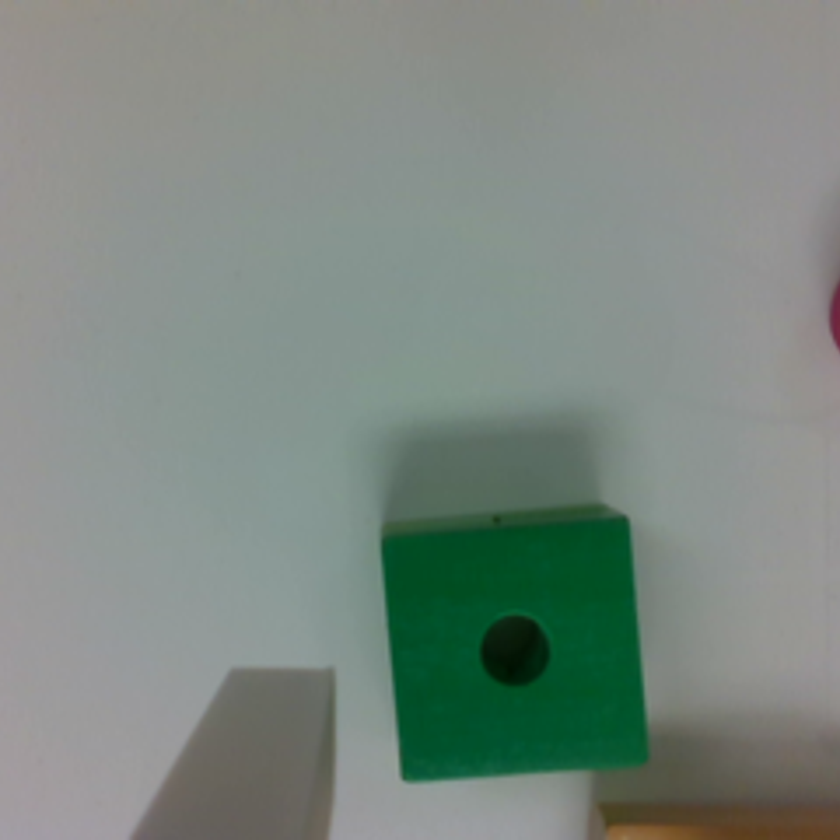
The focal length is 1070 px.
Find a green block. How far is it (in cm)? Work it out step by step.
Position in the image: (512, 607)
Endpoints: (503, 516), (526, 771)
Apparent span = sqrt((526 - 503)^2 + (771 - 516)^2) = 256 px
Actual span: about 6.1 cm
Distance = focal length * actual span / apparent span = 1070 * 6.1 / 256 = 25.5 cm
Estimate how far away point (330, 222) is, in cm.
28.0
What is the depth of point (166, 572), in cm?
28.5
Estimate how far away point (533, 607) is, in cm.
25.7
